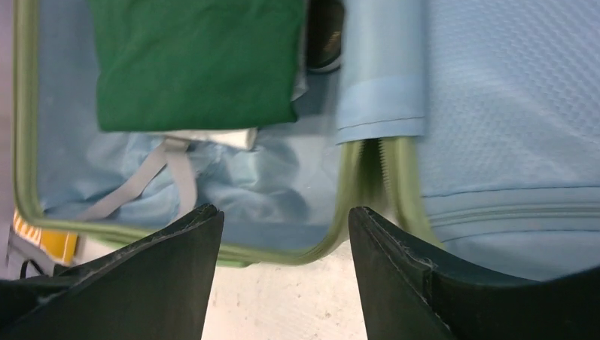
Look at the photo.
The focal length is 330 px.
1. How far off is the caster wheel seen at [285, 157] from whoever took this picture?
not in frame
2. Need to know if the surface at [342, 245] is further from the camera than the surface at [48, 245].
nope
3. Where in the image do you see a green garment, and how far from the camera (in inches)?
[192, 57], 11.3 inches
